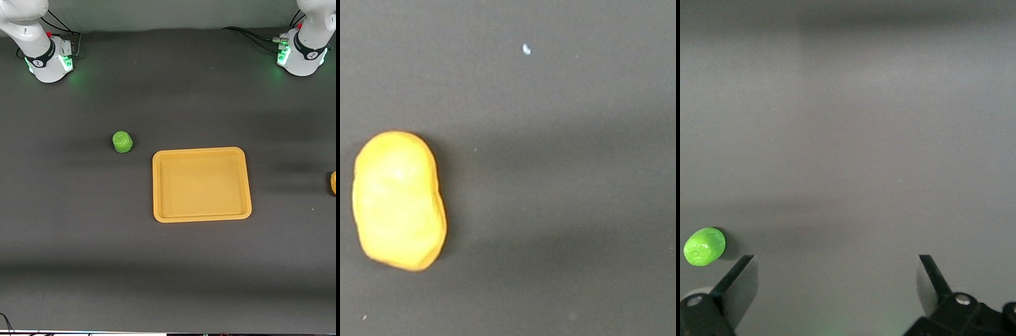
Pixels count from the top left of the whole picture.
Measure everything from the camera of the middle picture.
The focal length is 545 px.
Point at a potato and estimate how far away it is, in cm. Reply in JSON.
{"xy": [396, 199], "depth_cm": 33.7}
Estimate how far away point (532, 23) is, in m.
0.351
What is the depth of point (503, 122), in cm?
37.0
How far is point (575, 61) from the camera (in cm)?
36.0
